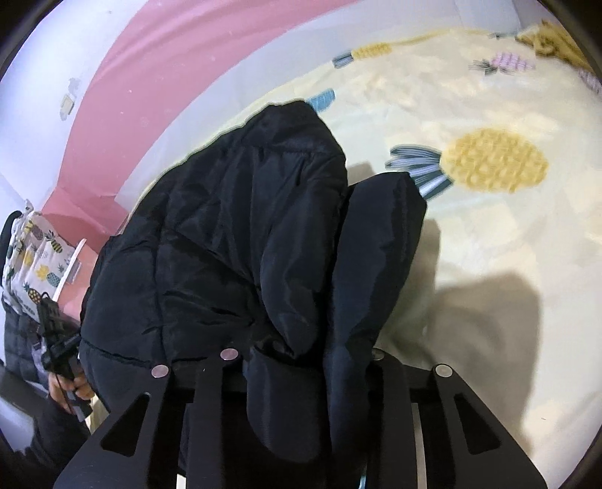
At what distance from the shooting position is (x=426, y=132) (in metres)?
0.213

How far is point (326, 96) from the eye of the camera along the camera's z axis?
0.423m

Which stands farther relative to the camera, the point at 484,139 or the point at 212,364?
the point at 484,139

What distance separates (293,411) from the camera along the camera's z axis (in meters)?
0.061

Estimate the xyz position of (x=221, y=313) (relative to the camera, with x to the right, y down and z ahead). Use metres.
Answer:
(-0.055, 0.042, 0.154)

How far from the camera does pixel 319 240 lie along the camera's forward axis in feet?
0.332

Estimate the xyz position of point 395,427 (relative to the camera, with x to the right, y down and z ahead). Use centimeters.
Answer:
(2.5, 4.5, 4.5)

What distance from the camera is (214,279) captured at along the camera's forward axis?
163mm

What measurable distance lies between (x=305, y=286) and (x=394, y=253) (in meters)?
0.039

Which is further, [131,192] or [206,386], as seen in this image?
[131,192]

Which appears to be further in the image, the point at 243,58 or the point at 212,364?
the point at 243,58

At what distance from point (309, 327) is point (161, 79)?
0.888 meters

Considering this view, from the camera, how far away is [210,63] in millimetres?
503

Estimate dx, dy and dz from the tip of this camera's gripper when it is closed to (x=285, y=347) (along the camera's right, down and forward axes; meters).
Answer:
(-0.007, 0.000, -0.043)

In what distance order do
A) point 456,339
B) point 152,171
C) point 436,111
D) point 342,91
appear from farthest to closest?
1. point 152,171
2. point 342,91
3. point 436,111
4. point 456,339

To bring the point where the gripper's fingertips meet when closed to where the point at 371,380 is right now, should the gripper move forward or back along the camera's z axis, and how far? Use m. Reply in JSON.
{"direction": "back", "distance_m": 0.058}

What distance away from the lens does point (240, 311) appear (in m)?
0.154

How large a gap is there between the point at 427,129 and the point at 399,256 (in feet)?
0.722

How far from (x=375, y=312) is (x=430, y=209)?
0.393 feet

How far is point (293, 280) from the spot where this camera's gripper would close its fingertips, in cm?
4.3

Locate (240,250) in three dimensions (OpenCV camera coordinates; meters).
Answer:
(-0.042, -0.002, 0.163)

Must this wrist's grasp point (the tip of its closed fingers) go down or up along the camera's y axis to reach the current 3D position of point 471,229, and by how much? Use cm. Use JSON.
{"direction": "up", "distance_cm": 5.3}

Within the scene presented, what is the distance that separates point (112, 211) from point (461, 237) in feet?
4.911

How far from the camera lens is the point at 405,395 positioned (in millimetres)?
56

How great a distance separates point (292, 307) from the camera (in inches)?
3.55

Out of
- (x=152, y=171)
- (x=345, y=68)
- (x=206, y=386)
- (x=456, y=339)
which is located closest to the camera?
(x=206, y=386)

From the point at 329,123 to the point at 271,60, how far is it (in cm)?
41.7
